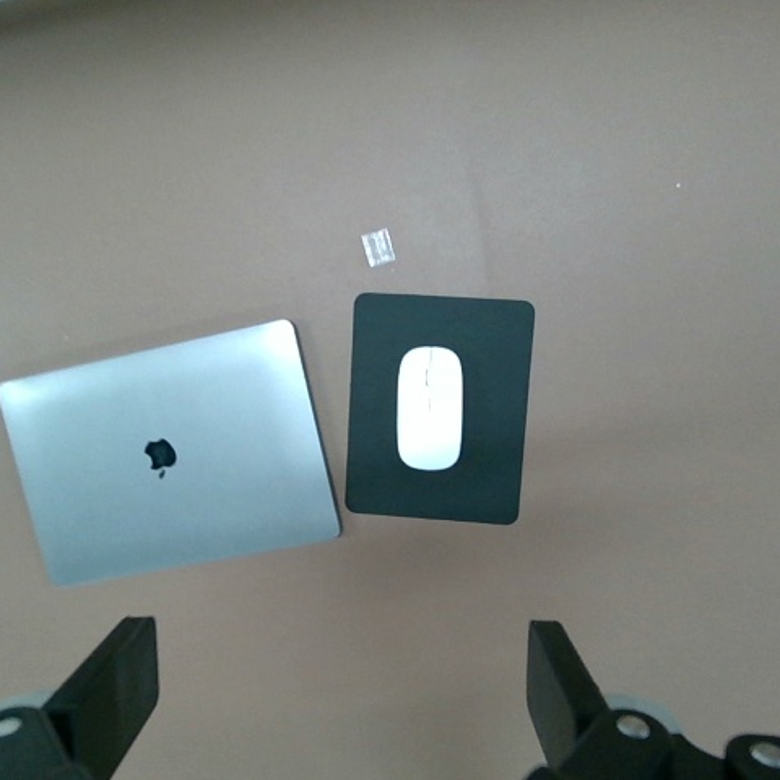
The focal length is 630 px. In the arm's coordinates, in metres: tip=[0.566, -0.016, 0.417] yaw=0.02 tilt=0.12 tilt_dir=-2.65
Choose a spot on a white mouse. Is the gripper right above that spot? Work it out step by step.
White mouse: at (428, 408)
Spot straight below the gripper: (423, 398)
Offset right in the image ~ 0.004 m
Offset up in the image ~ -0.010 m
Image right, in the arm's axes = (cos(yaw), sin(yaw)) = (cos(0.02), sin(0.02)) = (1.000, 0.020)
Image up, in the arm's axes = (-sin(yaw), cos(yaw)) = (-0.020, 1.000)
Move = offset right * image right + offset up * image up = 0.004 * (1.000, 0.020) + (-0.010) * (-0.020, 1.000) = (0.004, -0.010) m
Goal = tip + move = (0.566, -0.016) + (0.004, -0.010) = (0.570, -0.026) m
Distance to move = sqrt(0.004**2 + (-0.010)**2) = 0.011 m
Lined up (within 0.02 m)? 0.011 < 0.02, so yes
